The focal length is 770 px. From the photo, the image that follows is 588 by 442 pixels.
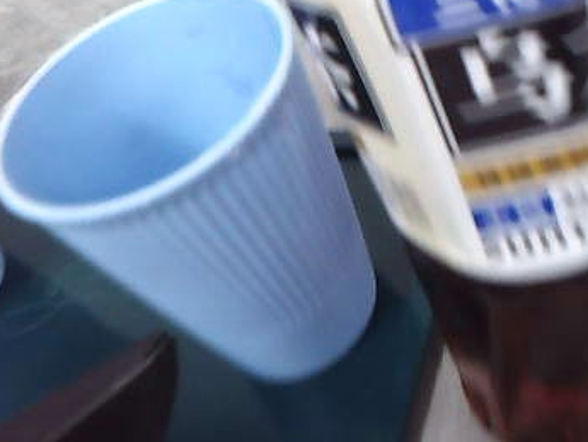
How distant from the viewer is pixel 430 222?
0.141 m

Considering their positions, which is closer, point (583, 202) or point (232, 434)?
point (583, 202)

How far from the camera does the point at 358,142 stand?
141 mm

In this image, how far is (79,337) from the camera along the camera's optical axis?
315mm

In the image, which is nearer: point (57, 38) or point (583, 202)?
point (583, 202)

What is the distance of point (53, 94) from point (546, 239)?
0.158m

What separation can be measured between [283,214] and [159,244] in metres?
0.035

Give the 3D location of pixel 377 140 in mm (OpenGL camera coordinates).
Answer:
(14, 14, -131)

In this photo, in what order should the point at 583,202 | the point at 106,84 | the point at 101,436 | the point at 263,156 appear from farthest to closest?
the point at 106,84 → the point at 263,156 → the point at 583,202 → the point at 101,436

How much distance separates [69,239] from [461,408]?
127 millimetres

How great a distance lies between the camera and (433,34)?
0.102m

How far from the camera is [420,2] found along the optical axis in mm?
99

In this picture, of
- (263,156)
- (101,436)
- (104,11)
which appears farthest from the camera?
(104,11)

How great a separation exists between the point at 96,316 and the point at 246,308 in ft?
0.391

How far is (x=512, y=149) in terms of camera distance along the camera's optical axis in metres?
0.117

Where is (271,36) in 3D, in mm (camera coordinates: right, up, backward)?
(-6, 50, -208)

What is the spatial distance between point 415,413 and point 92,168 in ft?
0.411

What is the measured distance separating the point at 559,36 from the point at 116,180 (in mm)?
177

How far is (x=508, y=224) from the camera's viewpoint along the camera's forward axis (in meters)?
0.130

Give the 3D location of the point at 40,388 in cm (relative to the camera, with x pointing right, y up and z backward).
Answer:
(-9.2, -6.1, -30.6)

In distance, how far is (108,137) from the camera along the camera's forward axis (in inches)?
9.77

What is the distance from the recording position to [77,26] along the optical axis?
18.75 inches

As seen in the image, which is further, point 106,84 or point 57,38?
point 57,38
